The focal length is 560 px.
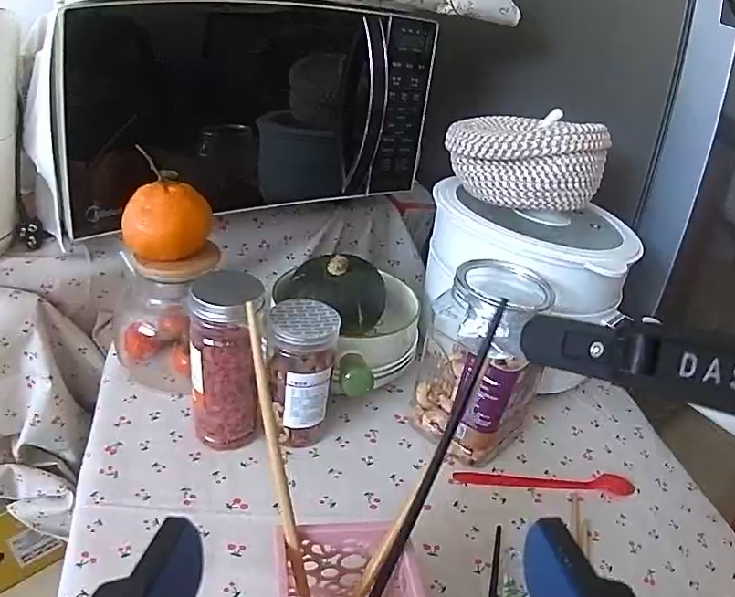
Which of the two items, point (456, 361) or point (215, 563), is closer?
point (215, 563)

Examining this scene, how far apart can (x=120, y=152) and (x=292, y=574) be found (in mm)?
430

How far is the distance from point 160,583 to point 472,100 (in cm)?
88.8

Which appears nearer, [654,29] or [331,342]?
[331,342]

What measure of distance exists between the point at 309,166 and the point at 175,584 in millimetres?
605

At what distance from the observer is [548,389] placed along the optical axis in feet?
1.894

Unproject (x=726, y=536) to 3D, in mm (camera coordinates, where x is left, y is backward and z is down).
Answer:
(-355, -429, 217)

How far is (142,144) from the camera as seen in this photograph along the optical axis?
0.522 meters

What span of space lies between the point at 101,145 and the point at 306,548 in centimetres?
42.2

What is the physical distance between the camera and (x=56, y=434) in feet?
1.859

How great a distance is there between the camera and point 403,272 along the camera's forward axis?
813 mm

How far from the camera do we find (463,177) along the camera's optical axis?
57.7cm

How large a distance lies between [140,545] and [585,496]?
389 millimetres

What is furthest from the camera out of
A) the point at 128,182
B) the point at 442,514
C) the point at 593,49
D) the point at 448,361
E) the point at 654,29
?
the point at 593,49

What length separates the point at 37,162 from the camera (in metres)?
0.518

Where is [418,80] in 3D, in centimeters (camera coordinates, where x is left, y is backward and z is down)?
(-6.4, -67.9, -28.0)

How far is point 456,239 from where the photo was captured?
549mm

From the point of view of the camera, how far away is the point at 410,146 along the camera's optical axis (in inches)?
28.50

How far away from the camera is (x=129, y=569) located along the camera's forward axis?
34.0 centimetres

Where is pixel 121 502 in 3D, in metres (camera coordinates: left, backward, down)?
(0.195, -0.392, 0.156)

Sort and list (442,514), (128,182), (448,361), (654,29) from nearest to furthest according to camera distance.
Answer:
(442,514) → (448,361) → (128,182) → (654,29)

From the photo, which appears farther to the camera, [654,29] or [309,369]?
[654,29]

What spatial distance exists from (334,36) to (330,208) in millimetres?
244
